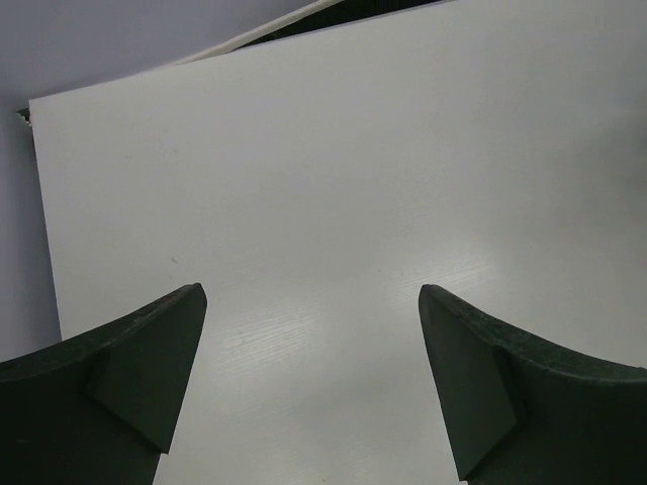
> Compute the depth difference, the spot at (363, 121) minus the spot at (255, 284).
The spot at (363, 121) sits 7.5 centimetres further back.
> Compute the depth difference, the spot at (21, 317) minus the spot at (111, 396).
The spot at (21, 317) sits 37.6 centimetres further back.
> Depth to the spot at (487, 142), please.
Roughly 55.8 centimetres from the viewpoint.
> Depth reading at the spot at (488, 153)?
55.3 centimetres or so.
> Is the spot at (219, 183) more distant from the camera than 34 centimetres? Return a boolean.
True
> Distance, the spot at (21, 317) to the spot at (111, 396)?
It comes to 49.3 centimetres.
